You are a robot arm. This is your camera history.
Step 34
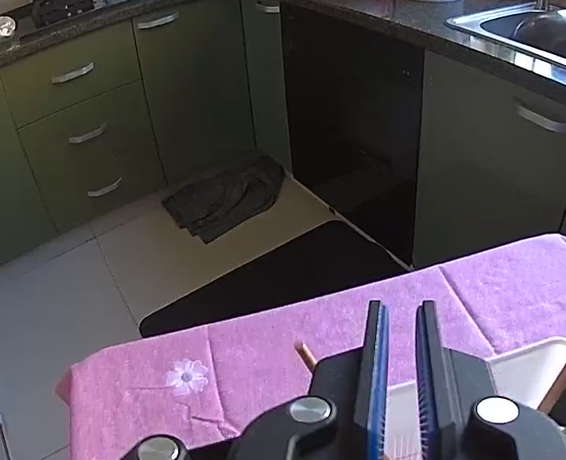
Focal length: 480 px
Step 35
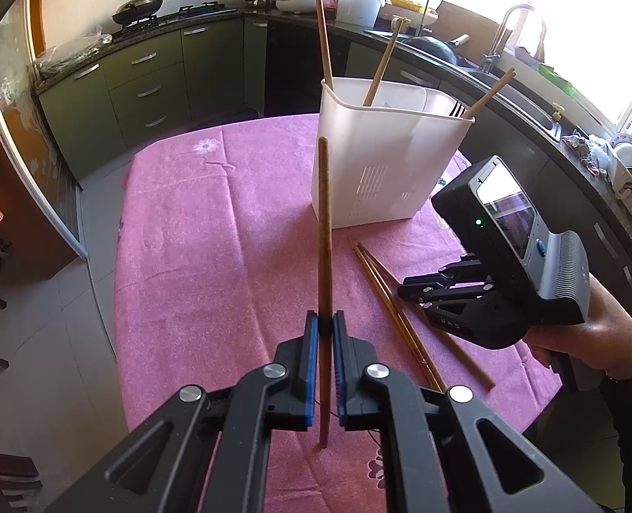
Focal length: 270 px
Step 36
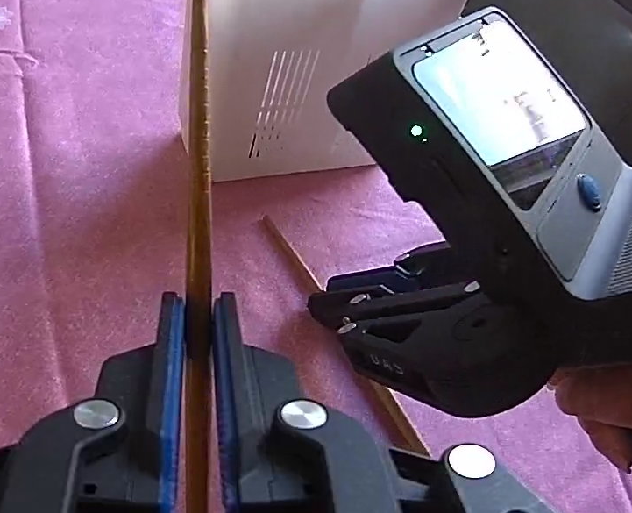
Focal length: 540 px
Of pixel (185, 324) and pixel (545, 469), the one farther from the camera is pixel (545, 469).
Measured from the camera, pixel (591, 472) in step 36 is 0.3 m away.
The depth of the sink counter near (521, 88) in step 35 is 0.7 m.
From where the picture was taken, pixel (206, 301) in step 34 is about 1.5 m away.
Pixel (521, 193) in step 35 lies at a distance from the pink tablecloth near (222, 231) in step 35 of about 0.3 m.
